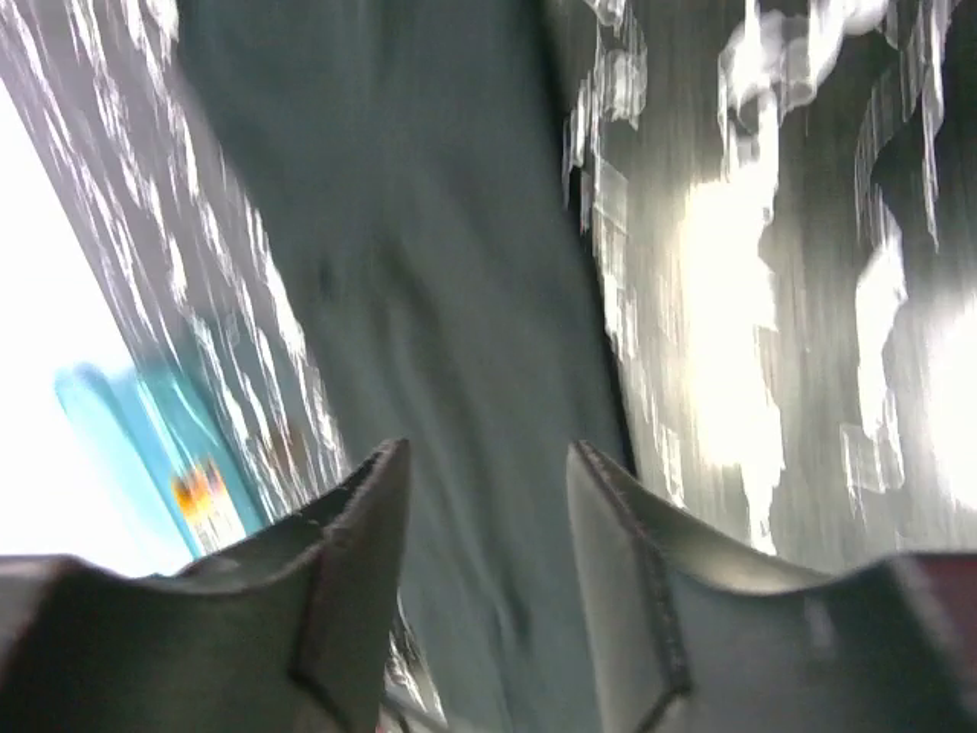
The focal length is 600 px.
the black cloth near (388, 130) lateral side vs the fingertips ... left
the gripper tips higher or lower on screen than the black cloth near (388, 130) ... lower
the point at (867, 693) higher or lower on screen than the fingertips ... lower
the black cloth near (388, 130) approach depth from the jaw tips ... 18.4 cm
